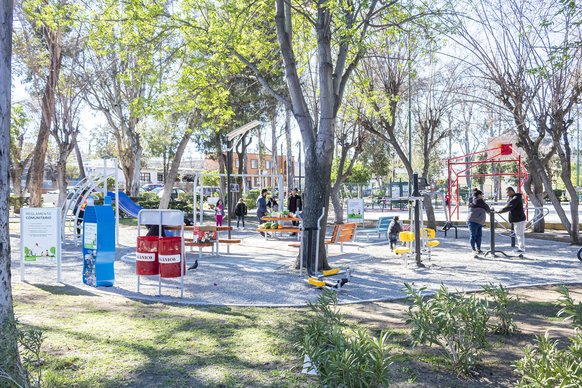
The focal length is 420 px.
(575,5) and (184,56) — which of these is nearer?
(575,5)

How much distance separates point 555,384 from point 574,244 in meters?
11.6

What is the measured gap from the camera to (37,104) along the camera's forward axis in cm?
2661

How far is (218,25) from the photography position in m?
9.50

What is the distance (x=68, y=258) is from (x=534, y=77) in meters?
14.0

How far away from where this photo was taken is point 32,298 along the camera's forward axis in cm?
640

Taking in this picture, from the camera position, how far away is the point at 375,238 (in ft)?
50.0

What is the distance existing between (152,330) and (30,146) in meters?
38.8

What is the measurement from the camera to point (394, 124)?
16.6 metres

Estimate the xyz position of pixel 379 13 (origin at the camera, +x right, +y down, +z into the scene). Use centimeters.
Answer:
(211, -433, 1011)

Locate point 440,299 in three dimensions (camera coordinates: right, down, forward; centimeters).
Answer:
(145, 103, 411)

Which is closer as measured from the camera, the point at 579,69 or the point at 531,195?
the point at 579,69

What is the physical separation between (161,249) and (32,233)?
2.96 meters

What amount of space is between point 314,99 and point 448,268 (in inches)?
376

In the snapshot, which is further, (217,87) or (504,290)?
(217,87)

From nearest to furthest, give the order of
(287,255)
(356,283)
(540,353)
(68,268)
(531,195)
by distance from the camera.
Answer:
(540,353) → (356,283) → (68,268) → (287,255) → (531,195)

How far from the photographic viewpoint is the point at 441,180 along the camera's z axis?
47.5 m

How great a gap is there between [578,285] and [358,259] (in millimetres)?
4551

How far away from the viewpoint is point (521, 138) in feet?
45.0

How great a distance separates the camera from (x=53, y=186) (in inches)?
1797

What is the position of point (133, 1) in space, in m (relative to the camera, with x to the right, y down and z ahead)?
(-3.43, -4.19, 9.17)

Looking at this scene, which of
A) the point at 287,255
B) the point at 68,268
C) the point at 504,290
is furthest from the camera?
the point at 287,255

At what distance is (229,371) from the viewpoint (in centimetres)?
375
